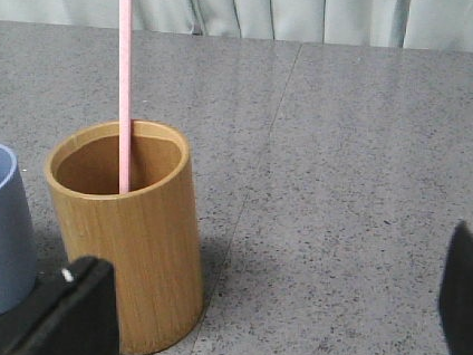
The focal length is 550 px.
> What is the lateral distance, with direction, from the gripper tips to the holder at (129, 255)? A rough figure will do. It may not be in the frame, in which case answer "NOT_FOUND".
Left: 3 inches.
> Does this frame include the chopstick?
Yep.
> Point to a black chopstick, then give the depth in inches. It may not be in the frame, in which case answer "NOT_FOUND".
NOT_FOUND
